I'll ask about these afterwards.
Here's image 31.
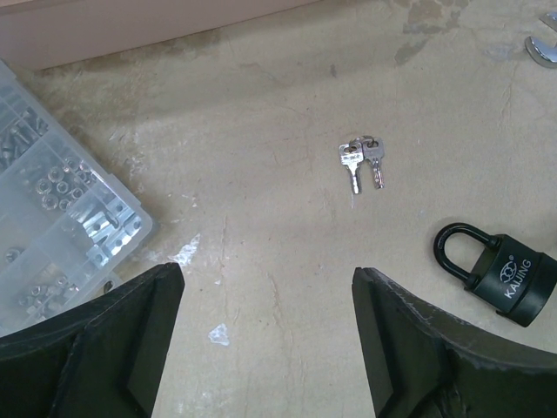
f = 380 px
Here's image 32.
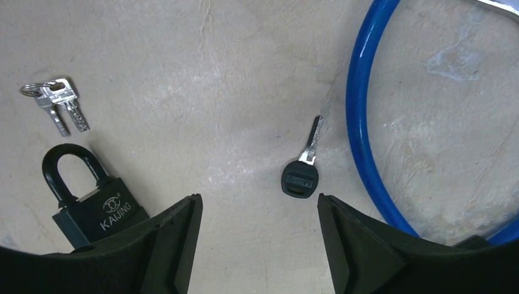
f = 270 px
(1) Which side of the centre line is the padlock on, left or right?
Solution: Left
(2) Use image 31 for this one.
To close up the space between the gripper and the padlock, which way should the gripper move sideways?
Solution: Right
